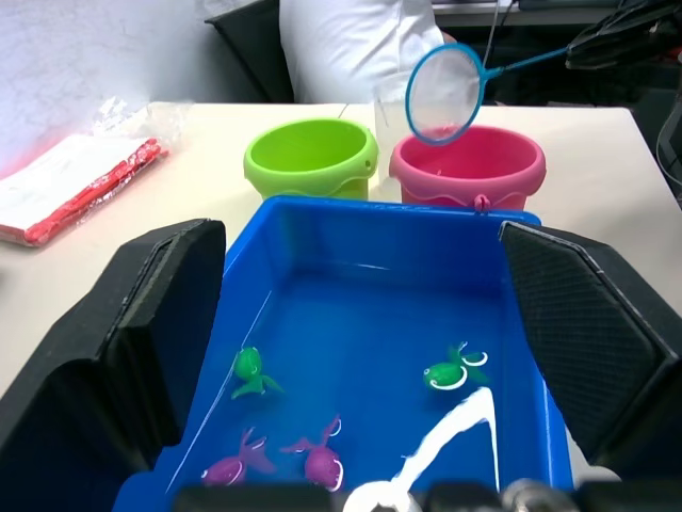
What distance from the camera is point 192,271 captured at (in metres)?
0.072

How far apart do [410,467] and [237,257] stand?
154 millimetres

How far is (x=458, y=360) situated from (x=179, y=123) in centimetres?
55.7

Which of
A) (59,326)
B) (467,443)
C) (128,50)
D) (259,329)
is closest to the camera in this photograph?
(59,326)

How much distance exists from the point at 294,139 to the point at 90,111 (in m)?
0.449

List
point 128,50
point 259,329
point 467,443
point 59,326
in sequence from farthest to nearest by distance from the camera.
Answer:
point 128,50 > point 259,329 > point 467,443 > point 59,326

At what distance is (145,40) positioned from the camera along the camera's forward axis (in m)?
0.714

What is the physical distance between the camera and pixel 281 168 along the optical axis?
375 mm

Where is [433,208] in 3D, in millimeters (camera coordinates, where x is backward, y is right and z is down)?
(-278, 65, -29)

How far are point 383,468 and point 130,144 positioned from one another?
541 millimetres

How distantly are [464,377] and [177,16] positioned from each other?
0.823m

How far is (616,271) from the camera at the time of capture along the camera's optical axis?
0.066 meters

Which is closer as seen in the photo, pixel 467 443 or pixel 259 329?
pixel 467 443

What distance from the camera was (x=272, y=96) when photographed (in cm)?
82.9

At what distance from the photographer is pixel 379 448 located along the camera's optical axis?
214 millimetres

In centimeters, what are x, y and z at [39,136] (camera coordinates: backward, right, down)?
(-58.3, -42.2, -16.4)

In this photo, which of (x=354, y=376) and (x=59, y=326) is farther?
(x=354, y=376)

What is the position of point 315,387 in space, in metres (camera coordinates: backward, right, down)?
(-0.248, -0.012, 0.082)

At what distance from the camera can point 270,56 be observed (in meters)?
0.843

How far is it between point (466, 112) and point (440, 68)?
3.8 cm

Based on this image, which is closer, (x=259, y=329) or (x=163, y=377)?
(x=163, y=377)

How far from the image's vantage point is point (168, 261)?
0.067m

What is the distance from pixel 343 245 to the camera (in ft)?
1.020
